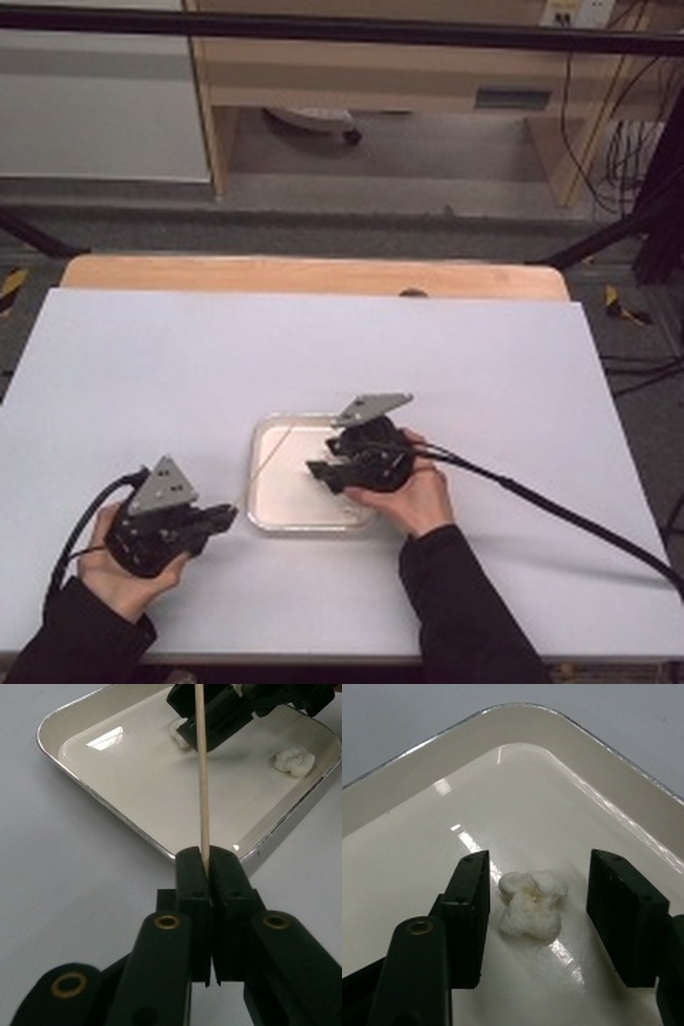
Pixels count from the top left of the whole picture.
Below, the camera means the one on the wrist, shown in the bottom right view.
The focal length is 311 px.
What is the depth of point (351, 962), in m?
0.109
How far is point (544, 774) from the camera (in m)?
0.145
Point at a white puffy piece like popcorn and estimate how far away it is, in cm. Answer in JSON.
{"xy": [530, 902], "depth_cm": 10.3}
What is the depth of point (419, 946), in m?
0.060
